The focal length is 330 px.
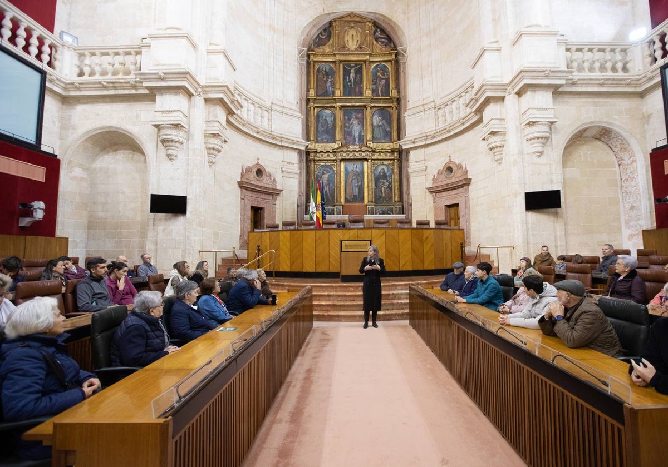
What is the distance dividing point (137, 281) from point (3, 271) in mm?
1773

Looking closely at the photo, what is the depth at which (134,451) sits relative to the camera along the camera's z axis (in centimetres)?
132

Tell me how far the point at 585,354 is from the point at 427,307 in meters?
2.94

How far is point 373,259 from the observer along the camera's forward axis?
612 cm

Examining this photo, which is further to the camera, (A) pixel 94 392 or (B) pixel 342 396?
(B) pixel 342 396

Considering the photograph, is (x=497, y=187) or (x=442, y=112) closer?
(x=497, y=187)

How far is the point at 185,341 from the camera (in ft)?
10.6

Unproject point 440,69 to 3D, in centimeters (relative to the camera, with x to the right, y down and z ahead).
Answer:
(425, -656, 1339)

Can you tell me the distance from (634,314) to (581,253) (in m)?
7.69

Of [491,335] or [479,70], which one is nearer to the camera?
[491,335]

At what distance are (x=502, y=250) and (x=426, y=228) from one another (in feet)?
7.24

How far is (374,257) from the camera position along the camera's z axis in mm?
6145

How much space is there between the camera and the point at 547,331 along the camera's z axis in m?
2.59

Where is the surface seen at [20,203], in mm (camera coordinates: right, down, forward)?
(-6481, -616, 6922)

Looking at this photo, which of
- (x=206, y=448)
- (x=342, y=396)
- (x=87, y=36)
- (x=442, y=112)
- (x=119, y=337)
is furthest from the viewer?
(x=442, y=112)

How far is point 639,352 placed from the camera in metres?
2.43

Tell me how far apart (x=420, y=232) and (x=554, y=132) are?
437 cm

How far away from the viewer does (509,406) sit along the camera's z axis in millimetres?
2420

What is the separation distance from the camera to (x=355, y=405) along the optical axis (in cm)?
309

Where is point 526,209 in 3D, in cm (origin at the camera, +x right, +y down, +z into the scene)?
(497, -61, 862)

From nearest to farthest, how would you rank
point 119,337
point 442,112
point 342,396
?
point 119,337, point 342,396, point 442,112

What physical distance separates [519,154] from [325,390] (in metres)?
8.30

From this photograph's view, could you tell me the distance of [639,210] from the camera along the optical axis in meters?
8.66
